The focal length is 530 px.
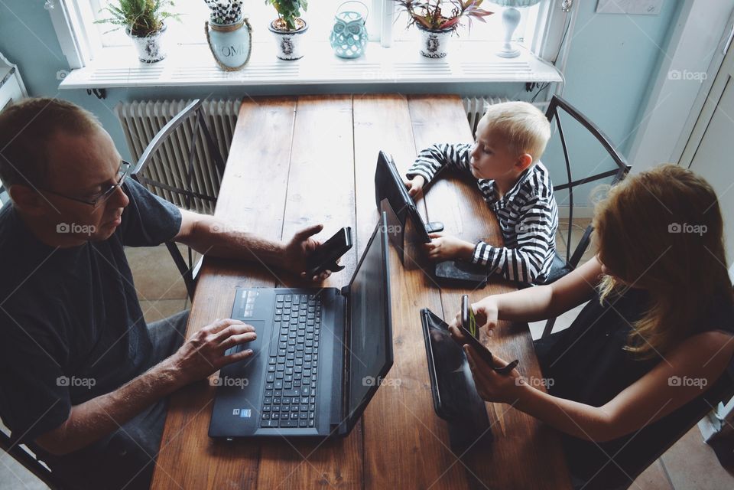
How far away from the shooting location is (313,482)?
98cm

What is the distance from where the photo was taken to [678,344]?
1.00 meters

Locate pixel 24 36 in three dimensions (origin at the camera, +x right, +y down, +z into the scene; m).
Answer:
(-1.41, -0.86, 2.19)

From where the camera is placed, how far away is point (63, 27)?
7.13 feet

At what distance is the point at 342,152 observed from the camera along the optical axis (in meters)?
1.82

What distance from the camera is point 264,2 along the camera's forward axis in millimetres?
2422

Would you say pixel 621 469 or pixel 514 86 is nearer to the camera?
pixel 621 469

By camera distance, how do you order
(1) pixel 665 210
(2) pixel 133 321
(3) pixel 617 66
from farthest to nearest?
(3) pixel 617 66
(2) pixel 133 321
(1) pixel 665 210

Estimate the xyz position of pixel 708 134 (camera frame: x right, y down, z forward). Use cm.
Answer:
(150, -49, 234)

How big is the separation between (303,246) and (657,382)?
0.84 meters

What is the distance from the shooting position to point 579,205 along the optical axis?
113 inches

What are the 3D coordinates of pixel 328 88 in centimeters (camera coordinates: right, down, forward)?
(-17, -68, 232)

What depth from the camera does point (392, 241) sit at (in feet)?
4.90

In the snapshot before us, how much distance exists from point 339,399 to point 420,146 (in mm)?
1040

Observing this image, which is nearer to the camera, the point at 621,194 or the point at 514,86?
the point at 621,194

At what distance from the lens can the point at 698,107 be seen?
7.70 ft

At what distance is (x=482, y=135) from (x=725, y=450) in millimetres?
1421

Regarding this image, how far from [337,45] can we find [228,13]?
1.55ft

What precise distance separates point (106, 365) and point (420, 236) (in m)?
0.85

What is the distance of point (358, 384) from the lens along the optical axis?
102cm

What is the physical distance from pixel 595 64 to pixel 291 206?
1.58 m

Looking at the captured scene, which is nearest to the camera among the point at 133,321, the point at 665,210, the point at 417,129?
the point at 665,210
